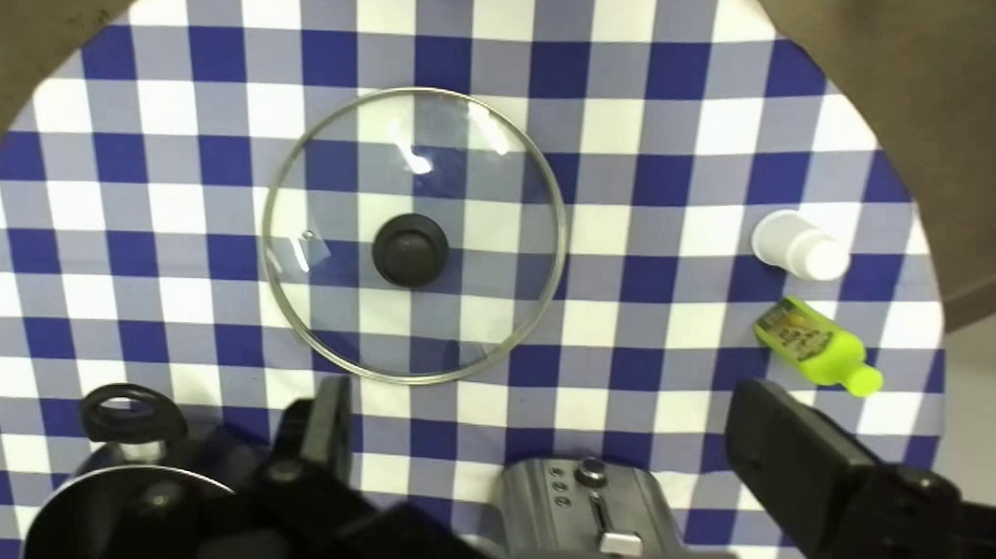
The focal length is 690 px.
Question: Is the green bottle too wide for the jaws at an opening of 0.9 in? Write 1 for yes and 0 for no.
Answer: 1

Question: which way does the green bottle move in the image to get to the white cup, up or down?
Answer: Up

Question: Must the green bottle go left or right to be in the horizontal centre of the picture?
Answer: Left

